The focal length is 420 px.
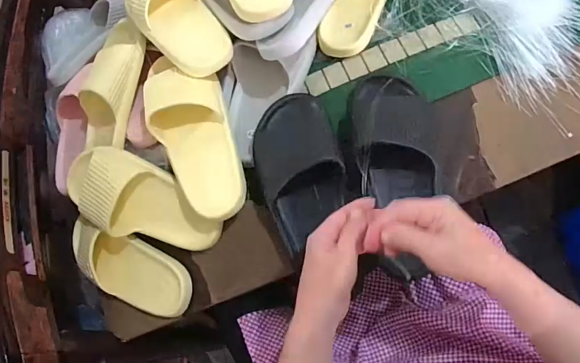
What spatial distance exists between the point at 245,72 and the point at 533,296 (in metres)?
0.49

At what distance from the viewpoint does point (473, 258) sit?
0.32 meters

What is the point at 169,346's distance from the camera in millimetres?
1098

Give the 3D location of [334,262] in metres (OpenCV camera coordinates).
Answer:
(0.041, 0.076, 0.393)

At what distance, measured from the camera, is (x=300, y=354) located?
1.219ft

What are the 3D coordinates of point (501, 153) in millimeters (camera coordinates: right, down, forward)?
(278, -41, 509)

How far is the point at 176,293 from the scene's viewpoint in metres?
0.56

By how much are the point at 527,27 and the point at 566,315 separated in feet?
1.42

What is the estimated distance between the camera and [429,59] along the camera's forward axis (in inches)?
22.12

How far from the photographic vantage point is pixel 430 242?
0.34 m

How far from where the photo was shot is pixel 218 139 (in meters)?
0.55

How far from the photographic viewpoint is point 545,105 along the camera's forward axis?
1.645ft

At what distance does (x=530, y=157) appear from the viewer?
49.8 cm

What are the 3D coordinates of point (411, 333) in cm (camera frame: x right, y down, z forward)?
(15.4, 20.3, 51.5)
